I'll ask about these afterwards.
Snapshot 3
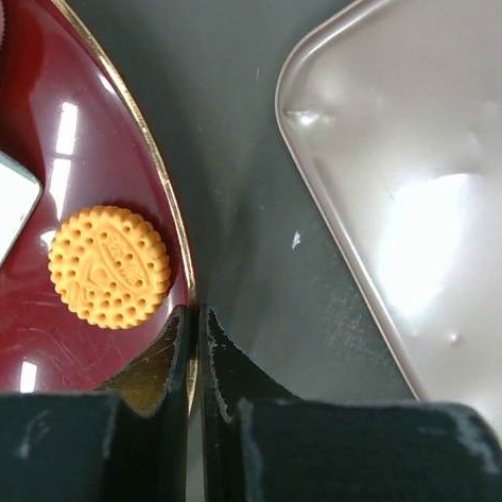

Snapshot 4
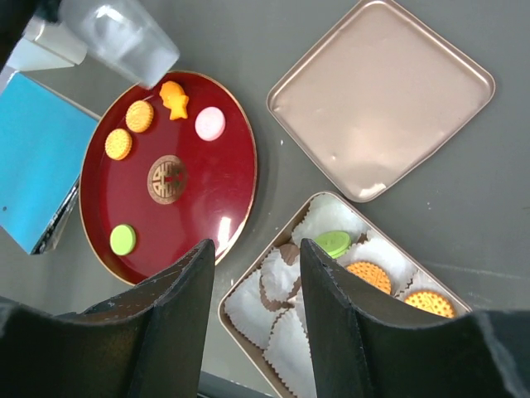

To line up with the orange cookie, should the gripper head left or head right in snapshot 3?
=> left
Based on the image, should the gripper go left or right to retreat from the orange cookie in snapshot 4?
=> left
